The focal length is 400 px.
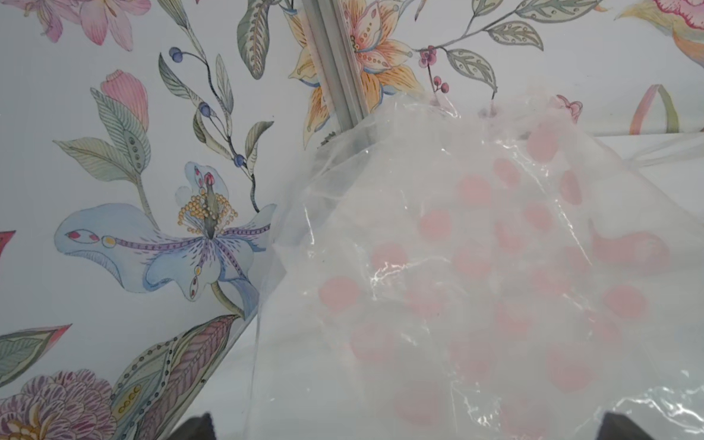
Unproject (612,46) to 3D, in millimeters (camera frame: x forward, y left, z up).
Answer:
(395, -282, 176)

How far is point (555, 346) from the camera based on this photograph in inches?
9.63

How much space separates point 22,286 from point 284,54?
317mm

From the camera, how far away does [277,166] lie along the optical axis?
48.3 cm

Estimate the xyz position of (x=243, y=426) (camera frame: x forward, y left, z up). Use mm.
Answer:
(282, 69, -128)

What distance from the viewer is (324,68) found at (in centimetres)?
53.6

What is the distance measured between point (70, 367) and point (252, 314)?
0.160 meters

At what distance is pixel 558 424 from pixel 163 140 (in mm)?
363

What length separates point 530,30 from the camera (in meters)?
0.424

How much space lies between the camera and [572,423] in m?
0.207

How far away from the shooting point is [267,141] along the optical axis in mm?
467

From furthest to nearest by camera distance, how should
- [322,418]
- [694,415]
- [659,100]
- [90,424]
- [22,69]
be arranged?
[659,100] > [90,424] > [22,69] > [322,418] > [694,415]

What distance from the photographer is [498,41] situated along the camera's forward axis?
44.6 cm

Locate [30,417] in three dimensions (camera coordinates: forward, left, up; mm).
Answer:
(303, 212, -123)

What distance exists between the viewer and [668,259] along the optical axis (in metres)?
0.264

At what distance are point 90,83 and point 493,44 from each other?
39.3 cm

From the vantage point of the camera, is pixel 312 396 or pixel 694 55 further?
pixel 694 55

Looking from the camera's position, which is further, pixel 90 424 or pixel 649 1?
pixel 649 1

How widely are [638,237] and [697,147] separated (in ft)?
0.500

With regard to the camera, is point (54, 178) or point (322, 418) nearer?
point (322, 418)

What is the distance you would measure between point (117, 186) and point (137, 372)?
0.143 metres

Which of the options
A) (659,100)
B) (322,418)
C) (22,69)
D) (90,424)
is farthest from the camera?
(659,100)

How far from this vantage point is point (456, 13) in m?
0.452
